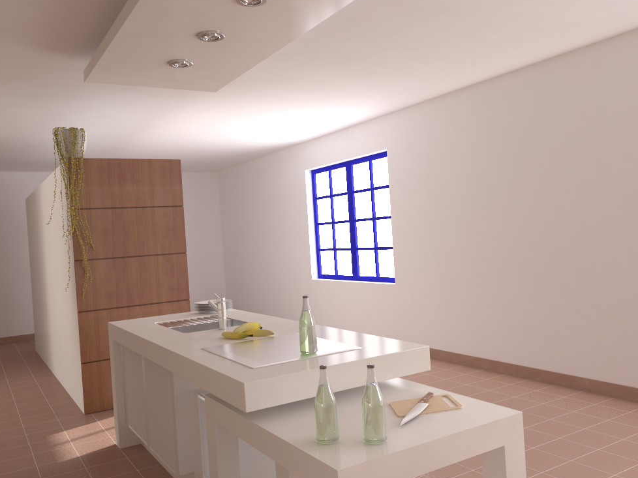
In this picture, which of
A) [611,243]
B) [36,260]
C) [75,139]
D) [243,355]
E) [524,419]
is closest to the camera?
[243,355]

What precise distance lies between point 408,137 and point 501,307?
194 centimetres

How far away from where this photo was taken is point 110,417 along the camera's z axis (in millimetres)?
4355

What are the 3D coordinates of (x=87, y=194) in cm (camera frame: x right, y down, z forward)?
(-182, -35, 453)

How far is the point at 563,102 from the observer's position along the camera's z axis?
4.32 m

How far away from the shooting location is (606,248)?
13.4 feet

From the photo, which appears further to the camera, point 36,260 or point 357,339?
point 36,260

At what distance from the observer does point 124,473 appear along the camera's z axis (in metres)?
3.25

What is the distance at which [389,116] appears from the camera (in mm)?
6037

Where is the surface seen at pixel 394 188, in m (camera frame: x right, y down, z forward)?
(0.79, -0.52, 6.04)

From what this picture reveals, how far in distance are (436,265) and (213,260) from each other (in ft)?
17.6

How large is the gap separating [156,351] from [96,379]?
2051mm

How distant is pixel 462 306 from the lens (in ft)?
17.4

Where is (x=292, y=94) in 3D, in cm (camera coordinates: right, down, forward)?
(-23, -124, 498)

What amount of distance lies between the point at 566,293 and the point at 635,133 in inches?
49.3

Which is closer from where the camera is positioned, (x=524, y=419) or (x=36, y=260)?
(x=524, y=419)

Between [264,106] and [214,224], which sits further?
[214,224]

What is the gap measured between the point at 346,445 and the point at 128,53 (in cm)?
252

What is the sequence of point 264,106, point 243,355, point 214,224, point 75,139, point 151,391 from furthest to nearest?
point 214,224, point 264,106, point 75,139, point 151,391, point 243,355

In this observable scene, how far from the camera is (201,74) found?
373 cm

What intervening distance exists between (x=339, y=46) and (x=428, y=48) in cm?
64

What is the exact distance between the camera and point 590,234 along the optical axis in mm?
4195

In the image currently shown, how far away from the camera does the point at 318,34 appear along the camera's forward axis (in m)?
3.53
